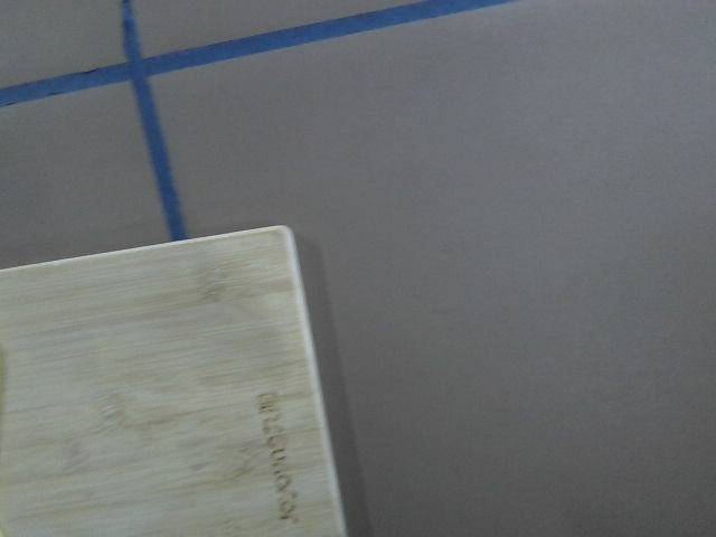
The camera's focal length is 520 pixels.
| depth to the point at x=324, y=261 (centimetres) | 29.1 |
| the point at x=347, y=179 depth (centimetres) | 29.2 |
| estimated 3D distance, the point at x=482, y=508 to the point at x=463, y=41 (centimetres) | 26.5 |
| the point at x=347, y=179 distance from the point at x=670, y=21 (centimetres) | 21.0 |
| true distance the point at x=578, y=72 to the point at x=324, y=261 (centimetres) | 18.2 |
